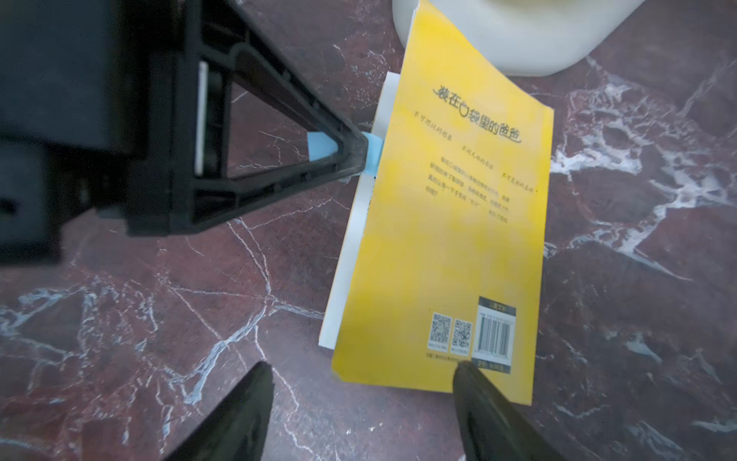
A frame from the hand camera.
> Relative to the gripper, how far over to the left or right is the light blue sticky note?
The left/right gap between the gripper fingers and the light blue sticky note measures 5 mm to the right.
> Along the tool's pointing axis, how far past the tip is the yellow paperback book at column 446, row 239?
The axial distance from the jaws to the yellow paperback book is 71 mm.
> Give the lateral move that would center the gripper on the yellow paperback book.
I need to move sideways to line up with the yellow paperback book, and the move is 49 mm to the right.
> Question for the scene: gripper goes 100 mm ahead in its facing direction — is the light blue sticky note still beyond it?
No.
